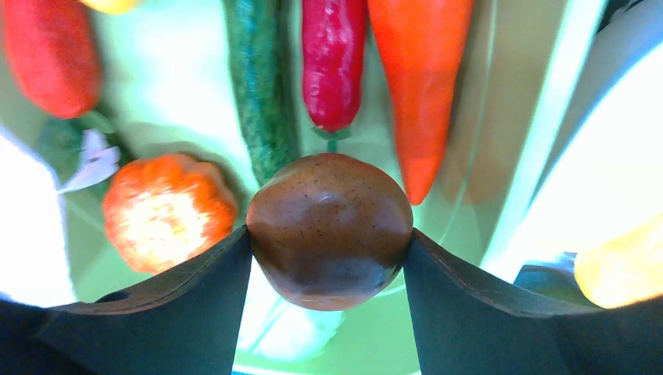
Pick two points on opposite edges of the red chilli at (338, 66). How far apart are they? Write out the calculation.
Actual size ≈ 2.7 cm
Edges: (303, 66), (363, 66)
Size in the image = 363 − 303 = 60 px
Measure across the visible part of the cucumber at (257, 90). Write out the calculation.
Actual size ≈ 2.5 cm
Edges: (233, 94), (283, 87)
Size in the image = √((283 − 233)² + (94 − 87)²) = 50 px
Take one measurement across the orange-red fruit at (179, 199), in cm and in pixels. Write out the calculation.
Actual size ≈ 7.6 cm
Edges: (109, 239), (222, 176)
Size in the image = √((222 − 109)² + (239 − 176)²) = 129 px
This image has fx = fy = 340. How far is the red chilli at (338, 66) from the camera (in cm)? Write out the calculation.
Depth = focal length × actual size ÷ size in the image = 340 × 2.7 ÷ 60 = 15.3 cm
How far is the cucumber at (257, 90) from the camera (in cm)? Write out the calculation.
Depth = focal length × actual size ÷ size in the image = 340 × 2.5 ÷ 50 = 17.0 cm
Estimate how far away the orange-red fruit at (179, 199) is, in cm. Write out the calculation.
Depth = focal length × actual size ÷ size in the image = 340 × 7.6 ÷ 129 = 20.0 cm
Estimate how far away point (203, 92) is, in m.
0.20
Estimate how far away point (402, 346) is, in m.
0.09
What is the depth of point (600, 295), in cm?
19.7
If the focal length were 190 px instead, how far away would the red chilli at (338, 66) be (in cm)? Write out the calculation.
Depth = focal length × actual size ÷ size in the image = 190 × 2.7 ÷ 60 = 8.6 cm
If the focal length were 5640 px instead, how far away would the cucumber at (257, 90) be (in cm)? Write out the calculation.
Depth = focal length × actual size ÷ size in the image = 5640 × 2.5 ÷ 50 = 282.0 cm
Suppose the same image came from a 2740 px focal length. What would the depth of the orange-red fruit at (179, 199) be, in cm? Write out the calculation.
Depth = focal length × actual size ÷ size in the image = 2740 × 7.6 ÷ 129 = 161.4 cm
